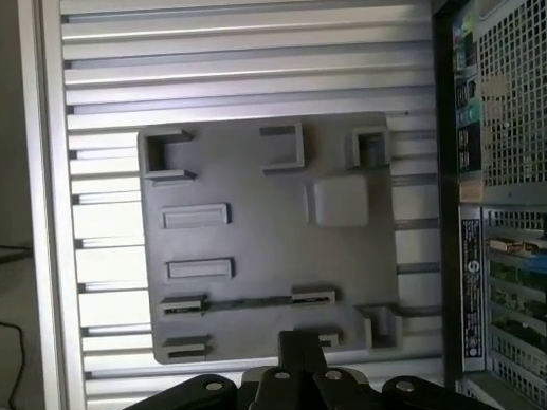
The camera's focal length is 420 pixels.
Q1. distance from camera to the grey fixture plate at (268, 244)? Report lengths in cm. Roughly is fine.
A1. 36 cm

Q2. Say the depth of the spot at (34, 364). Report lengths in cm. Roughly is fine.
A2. 121 cm

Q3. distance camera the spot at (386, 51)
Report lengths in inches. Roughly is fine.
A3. 15 in

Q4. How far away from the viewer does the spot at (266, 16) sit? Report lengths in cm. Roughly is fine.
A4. 37 cm

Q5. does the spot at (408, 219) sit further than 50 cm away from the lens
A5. nope

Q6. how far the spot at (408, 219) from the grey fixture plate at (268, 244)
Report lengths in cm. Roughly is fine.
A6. 13 cm

